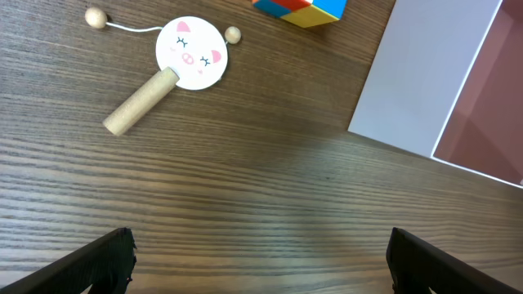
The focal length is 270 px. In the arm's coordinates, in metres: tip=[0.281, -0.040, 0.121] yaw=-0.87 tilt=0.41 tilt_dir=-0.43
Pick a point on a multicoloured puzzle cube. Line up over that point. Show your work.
Multicoloured puzzle cube: pixel (306, 12)
Going straight down, the gripper lands at: (199, 144)
Error right in the picture ≈ 0.073 m
Error up in the picture ≈ 0.098 m
Picture right, in the arm's axes = (cos(yaw), sin(yaw)) = (cos(-0.87), sin(-0.87)) = (0.645, -0.764)
Picture up, in the arm's axes = (-sin(yaw), cos(yaw)) = (0.764, 0.645)
Move = error right · picture right + error up · picture up = 0.073 · (0.645, -0.764) + 0.098 · (0.764, 0.645) = (0.122, 0.007) m
Goal = tip + move = (0.281, -0.040) + (0.122, 0.007) = (0.403, -0.033) m
Length of the move = √(0.122² + 0.007²) = 0.122 m
Lined up before the move (within 0.02 m)? 0.122 ≥ 0.02, so no
